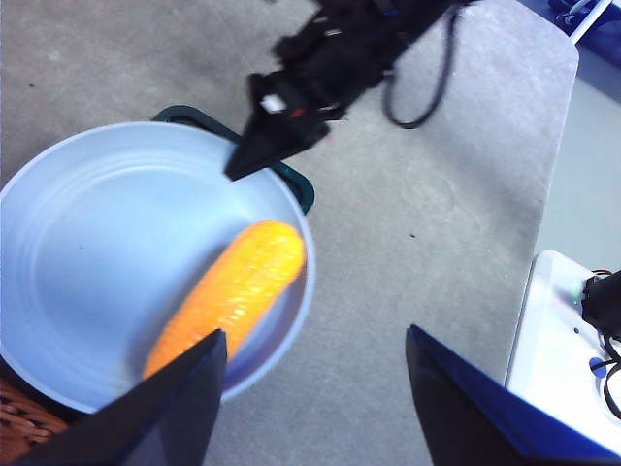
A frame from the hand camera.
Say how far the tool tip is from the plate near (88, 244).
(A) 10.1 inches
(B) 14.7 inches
A
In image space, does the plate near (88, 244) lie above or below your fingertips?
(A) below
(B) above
B
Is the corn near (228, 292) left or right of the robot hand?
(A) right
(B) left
B
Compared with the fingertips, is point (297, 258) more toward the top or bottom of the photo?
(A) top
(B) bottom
A
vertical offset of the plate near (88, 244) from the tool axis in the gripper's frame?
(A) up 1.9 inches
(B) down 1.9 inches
B
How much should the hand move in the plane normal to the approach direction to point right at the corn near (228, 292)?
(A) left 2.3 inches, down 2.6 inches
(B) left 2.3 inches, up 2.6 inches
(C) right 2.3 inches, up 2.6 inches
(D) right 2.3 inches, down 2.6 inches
A
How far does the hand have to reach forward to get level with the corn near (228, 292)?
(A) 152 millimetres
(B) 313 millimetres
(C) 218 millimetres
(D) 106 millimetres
A
